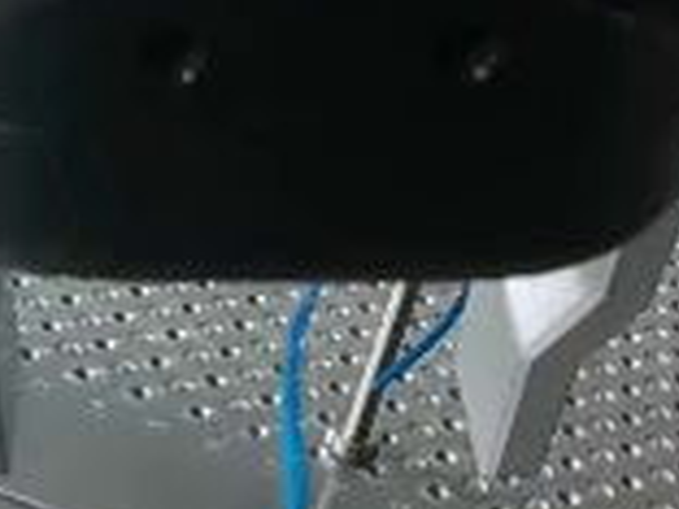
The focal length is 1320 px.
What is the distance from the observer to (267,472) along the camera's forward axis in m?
0.407

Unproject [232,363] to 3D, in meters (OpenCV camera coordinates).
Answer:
(-0.036, 0.037, 0.455)

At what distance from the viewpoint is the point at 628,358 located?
0.529m

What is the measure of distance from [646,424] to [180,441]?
0.579 feet

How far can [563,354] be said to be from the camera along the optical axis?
0.159 metres

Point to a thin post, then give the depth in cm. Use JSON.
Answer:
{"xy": [372, 380], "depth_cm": 41.8}

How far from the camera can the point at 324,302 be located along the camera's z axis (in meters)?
0.506

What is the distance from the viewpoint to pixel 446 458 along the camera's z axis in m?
0.442

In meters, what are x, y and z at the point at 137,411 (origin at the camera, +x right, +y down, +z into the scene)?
(-0.064, 0.050, 0.417)

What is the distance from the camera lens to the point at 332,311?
505 mm

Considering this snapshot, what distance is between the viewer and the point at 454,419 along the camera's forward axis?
460 mm

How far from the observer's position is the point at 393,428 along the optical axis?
0.447 m
